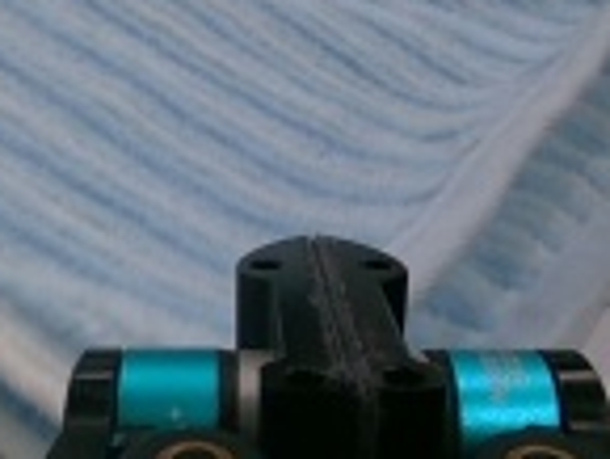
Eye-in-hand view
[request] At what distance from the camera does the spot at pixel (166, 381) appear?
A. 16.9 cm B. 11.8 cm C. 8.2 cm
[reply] C.
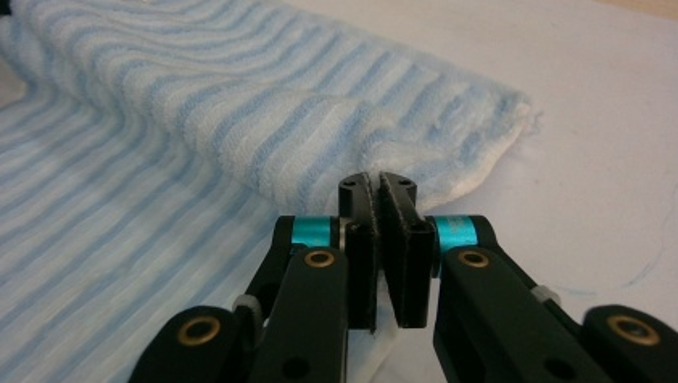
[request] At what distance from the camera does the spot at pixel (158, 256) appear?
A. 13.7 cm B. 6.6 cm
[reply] A.
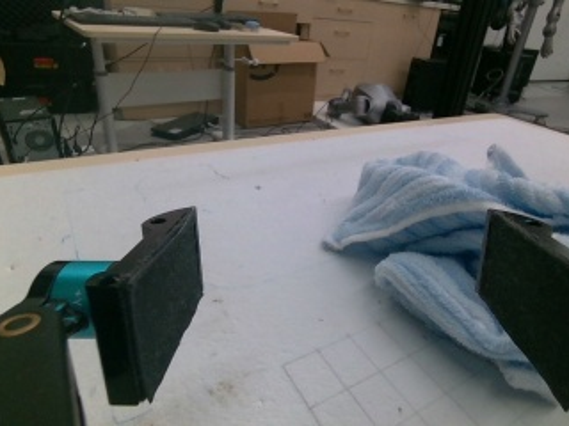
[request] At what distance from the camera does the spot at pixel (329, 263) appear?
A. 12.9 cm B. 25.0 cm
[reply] B.
